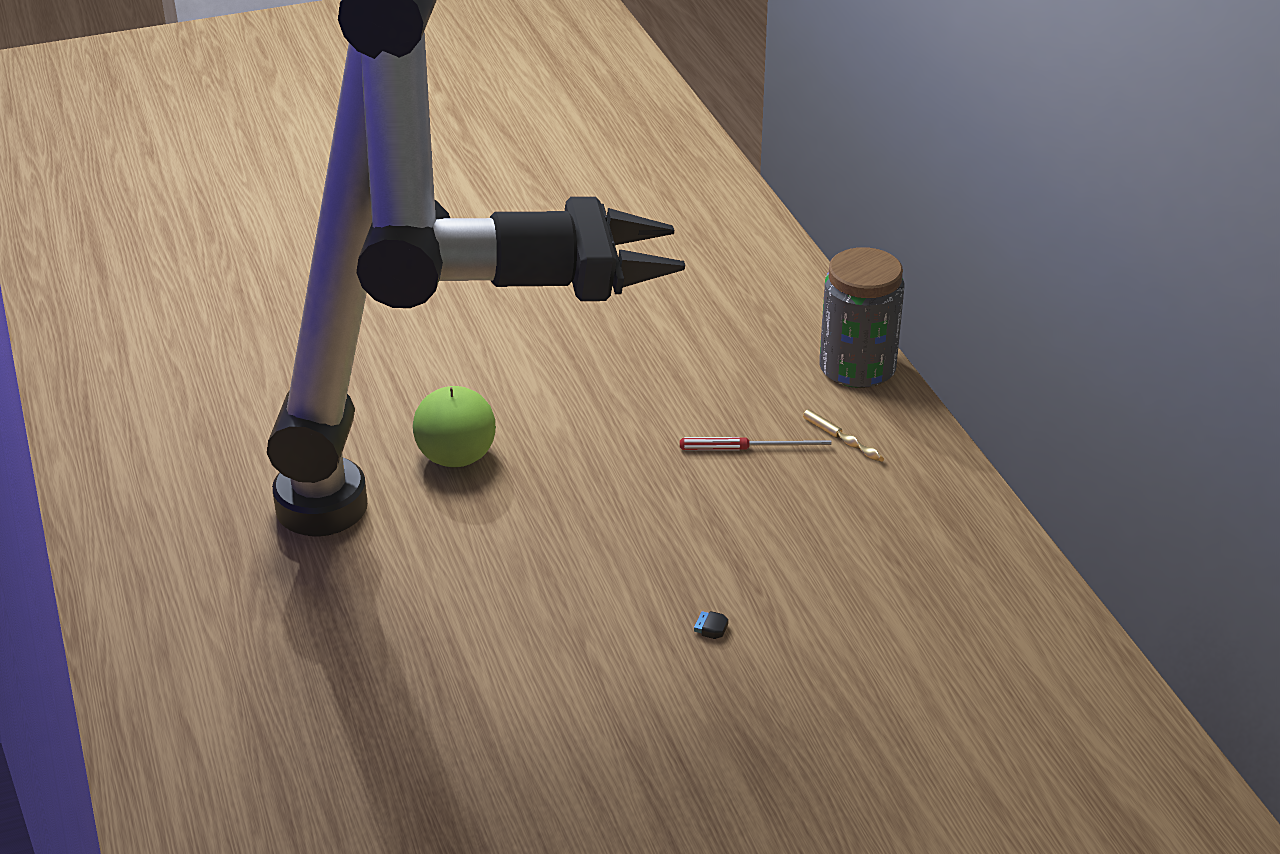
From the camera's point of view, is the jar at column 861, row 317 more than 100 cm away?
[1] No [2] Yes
[2] Yes
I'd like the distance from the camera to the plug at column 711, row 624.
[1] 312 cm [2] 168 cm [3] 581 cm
[2] 168 cm
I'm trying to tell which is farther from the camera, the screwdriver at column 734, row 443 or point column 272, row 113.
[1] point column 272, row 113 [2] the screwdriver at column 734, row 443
[1] point column 272, row 113
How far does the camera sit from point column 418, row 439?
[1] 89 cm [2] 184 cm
[2] 184 cm
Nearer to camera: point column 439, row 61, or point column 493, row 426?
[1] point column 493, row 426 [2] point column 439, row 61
[1] point column 493, row 426
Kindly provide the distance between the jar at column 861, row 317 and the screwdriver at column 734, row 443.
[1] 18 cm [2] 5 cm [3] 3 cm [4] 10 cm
[1] 18 cm
